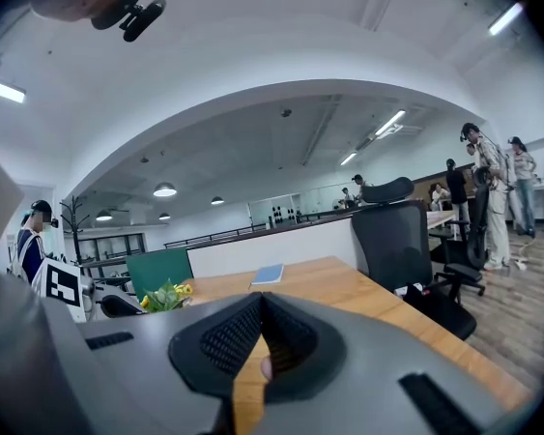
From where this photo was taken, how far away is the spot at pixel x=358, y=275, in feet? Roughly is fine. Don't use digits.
two feet

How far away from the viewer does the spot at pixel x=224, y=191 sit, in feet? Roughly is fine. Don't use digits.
seventeen feet

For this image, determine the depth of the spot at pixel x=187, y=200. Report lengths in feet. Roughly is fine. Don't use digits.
seventeen feet

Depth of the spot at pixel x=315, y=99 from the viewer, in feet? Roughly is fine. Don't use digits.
nine feet

